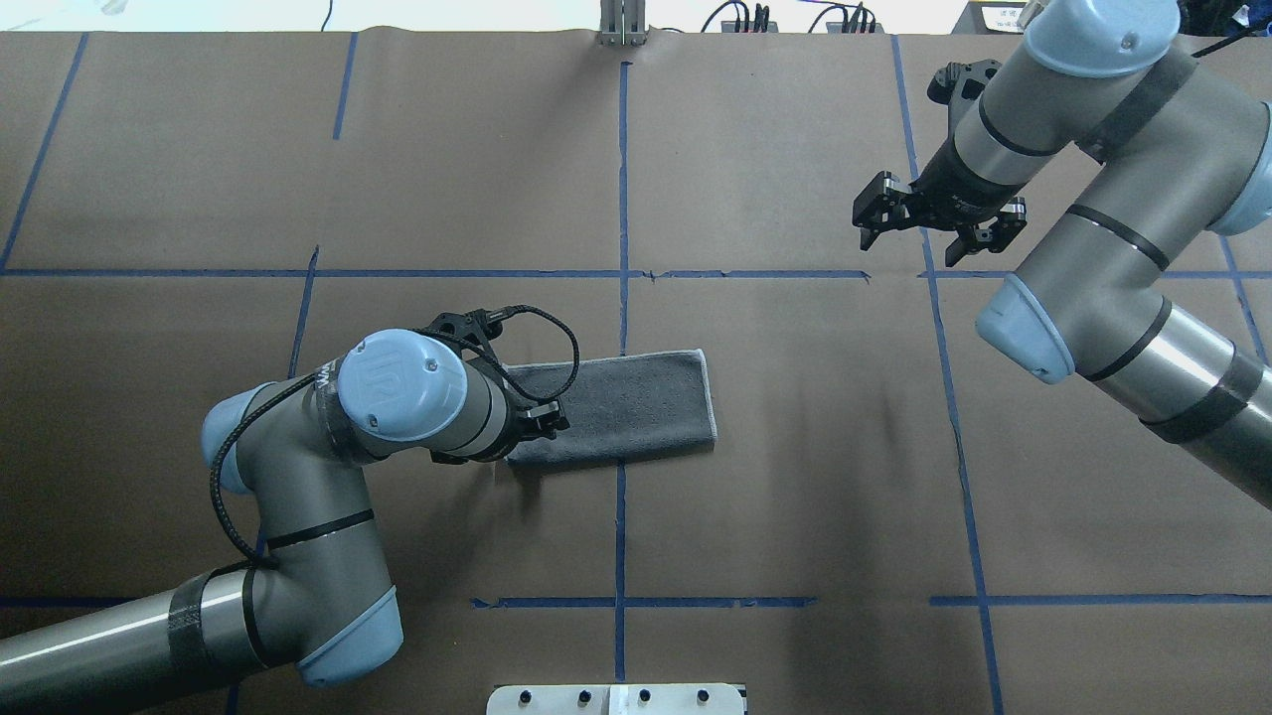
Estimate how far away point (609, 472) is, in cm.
80.5
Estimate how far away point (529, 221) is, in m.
0.928
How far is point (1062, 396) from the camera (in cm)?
84.7
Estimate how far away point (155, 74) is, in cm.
100.3
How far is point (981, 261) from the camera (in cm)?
90.9
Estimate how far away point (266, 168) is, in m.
0.946
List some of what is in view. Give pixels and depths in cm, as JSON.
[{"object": "aluminium frame post", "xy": [622, 22], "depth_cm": 99.0}]
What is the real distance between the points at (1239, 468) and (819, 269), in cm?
50.1
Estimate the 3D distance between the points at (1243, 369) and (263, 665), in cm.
69.1
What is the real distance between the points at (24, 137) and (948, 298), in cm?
127.4
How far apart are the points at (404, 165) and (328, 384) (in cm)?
53.9
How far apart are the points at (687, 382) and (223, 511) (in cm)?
55.2
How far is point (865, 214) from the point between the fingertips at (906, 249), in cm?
9.5
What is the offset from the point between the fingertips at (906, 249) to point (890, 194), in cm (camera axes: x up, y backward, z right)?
3.6, 9.6, -5.2
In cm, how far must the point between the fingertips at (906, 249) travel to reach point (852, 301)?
16.0
